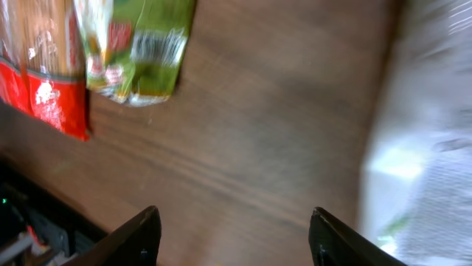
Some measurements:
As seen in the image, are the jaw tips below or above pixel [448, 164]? In the image, the jaw tips are below pixel [448, 164].
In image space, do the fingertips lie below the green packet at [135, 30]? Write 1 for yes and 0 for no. 1.
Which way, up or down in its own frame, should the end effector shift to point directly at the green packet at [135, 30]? Move up.
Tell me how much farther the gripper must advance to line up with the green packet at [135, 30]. 0.073 meters or so.
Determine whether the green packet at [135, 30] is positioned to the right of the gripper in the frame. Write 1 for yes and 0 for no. 0
